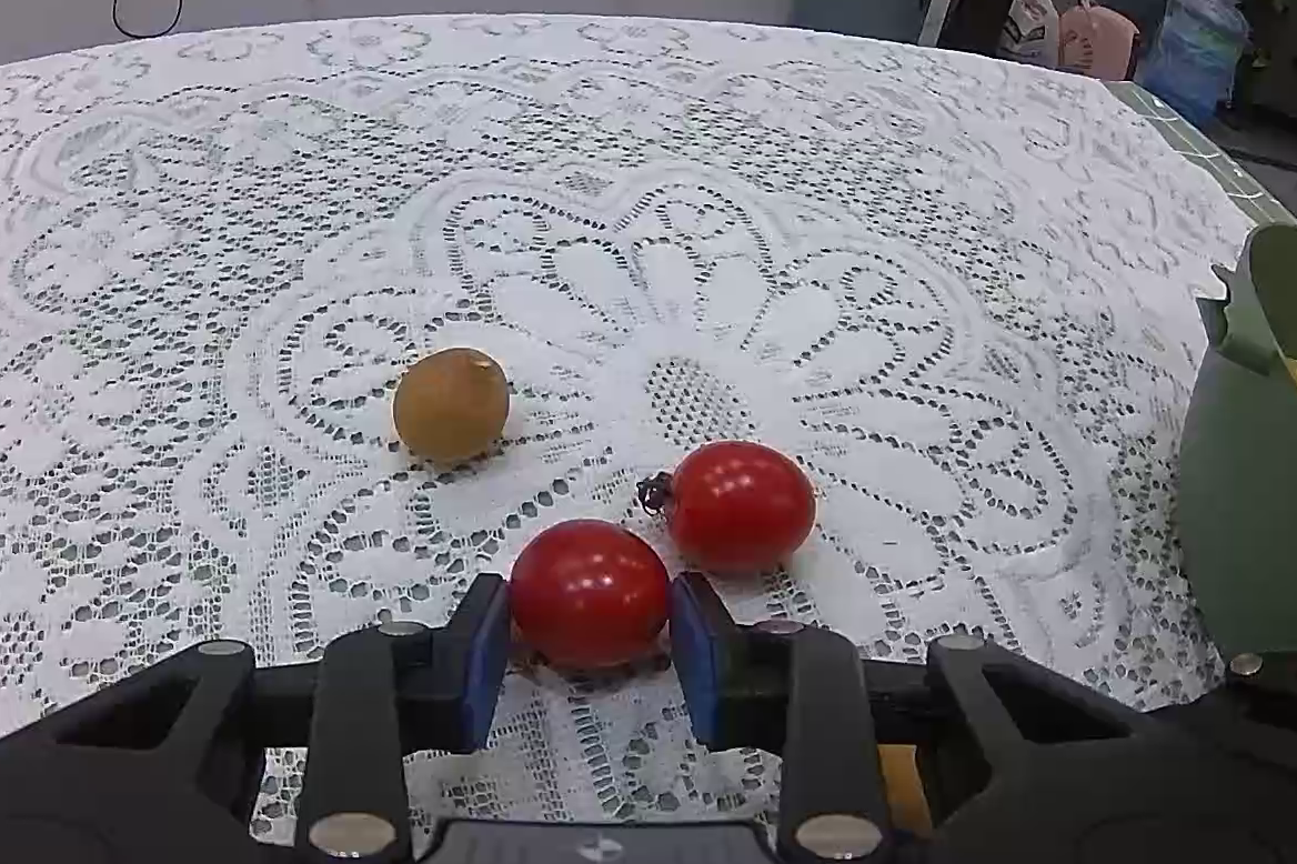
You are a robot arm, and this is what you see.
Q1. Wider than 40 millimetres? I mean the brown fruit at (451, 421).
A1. No.

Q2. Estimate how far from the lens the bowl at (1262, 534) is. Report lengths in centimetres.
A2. ~15 centimetres.

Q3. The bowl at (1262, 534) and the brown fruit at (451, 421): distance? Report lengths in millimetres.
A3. ~195 millimetres.

